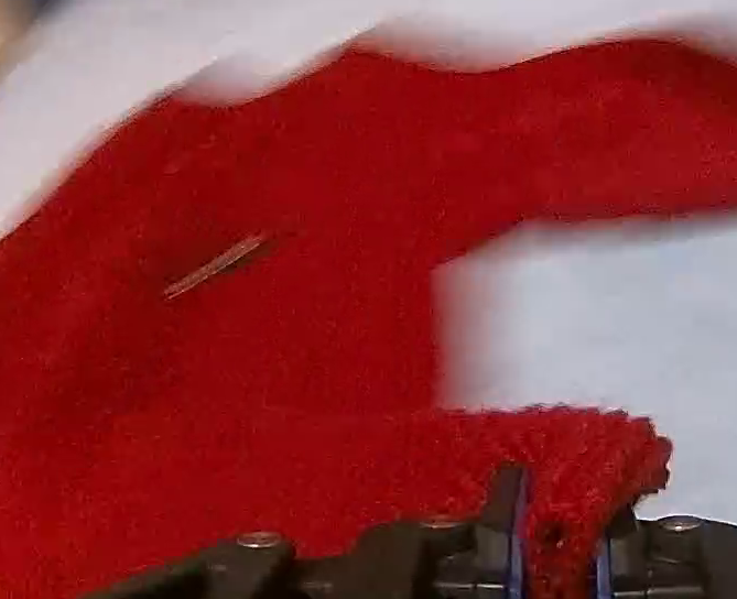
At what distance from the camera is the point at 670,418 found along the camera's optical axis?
0.932 feet

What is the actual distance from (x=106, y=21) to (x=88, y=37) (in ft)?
0.14

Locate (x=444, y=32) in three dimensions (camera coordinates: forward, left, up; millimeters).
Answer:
(606, -53, 203)

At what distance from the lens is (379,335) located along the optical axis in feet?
1.19

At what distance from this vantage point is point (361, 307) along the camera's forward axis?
377 mm

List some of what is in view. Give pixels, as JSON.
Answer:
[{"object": "red sweater", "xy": [261, 258]}]

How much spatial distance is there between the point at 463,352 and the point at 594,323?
57mm

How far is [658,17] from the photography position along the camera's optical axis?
0.51m

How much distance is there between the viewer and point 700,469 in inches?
10.39

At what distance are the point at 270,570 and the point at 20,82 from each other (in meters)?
1.11

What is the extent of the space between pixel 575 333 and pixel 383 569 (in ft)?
0.85

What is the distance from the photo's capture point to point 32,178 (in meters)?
0.74

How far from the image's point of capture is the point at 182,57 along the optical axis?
2.666 ft

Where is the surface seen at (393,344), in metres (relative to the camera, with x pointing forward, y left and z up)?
(0.356, -0.011, -0.019)

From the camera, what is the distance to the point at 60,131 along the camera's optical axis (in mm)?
802
